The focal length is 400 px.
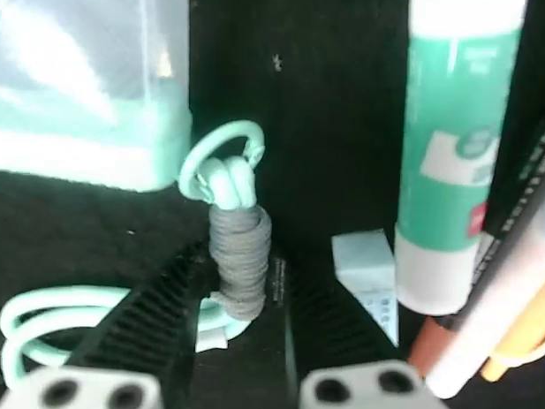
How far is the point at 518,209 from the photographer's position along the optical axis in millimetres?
108

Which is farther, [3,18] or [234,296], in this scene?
[234,296]

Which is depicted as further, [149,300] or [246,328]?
[246,328]

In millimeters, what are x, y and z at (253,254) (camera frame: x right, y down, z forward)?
(-5, 14, 112)

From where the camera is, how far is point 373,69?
9.6cm

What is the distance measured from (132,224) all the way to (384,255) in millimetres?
76

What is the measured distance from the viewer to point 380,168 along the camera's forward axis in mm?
112

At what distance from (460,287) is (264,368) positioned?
0.09 metres

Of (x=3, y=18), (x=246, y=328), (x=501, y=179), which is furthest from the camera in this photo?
(x=246, y=328)

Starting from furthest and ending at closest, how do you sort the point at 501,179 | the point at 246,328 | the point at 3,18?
the point at 246,328
the point at 501,179
the point at 3,18

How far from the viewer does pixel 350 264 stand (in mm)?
115

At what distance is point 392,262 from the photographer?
0.378 ft

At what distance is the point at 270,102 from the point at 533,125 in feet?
0.23

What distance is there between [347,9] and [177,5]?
3.7 cm

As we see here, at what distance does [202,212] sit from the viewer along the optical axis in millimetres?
122

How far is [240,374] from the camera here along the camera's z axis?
0.16 meters

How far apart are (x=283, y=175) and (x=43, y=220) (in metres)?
0.07

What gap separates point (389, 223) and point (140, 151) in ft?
0.24

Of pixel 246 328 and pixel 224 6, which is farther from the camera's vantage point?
pixel 246 328

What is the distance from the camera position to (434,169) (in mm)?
94

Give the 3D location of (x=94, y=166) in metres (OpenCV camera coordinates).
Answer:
(-0.039, -0.008, 0.088)

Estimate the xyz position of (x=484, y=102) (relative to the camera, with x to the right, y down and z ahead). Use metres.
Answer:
(0.044, -0.021, 0.084)

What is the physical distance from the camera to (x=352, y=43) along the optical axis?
0.09 m
